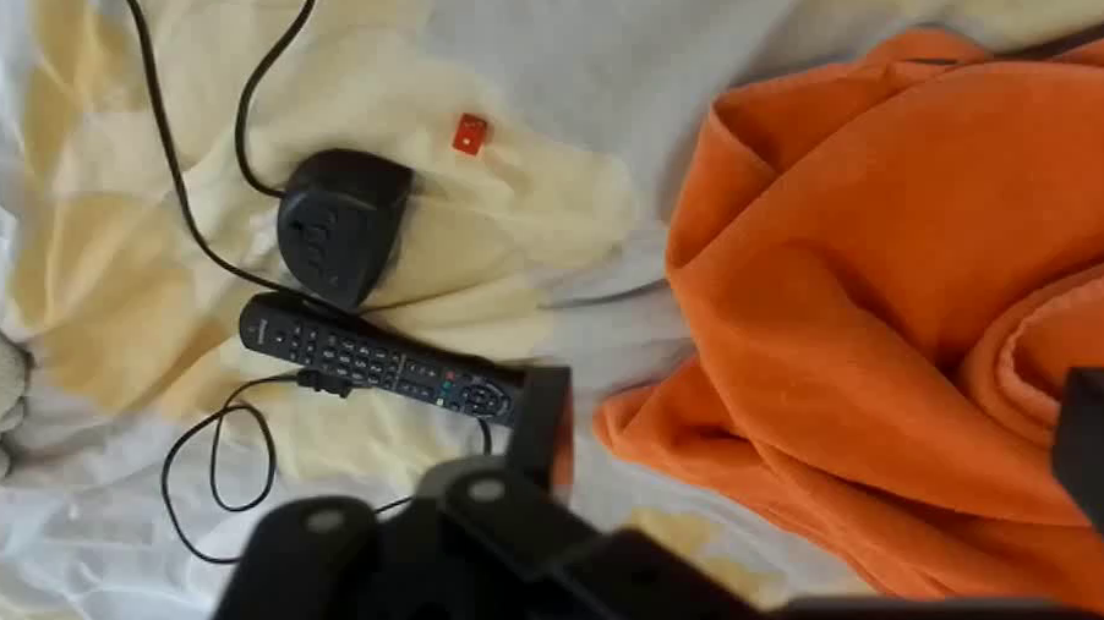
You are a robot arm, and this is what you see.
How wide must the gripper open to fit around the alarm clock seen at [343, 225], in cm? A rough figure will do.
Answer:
7
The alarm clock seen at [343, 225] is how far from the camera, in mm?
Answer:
526
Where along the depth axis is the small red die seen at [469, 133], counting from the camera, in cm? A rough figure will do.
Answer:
50
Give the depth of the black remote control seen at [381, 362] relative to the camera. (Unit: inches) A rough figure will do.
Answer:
23
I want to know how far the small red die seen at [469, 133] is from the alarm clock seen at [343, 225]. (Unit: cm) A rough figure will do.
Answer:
10
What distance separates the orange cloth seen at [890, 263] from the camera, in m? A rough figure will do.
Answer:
0.47
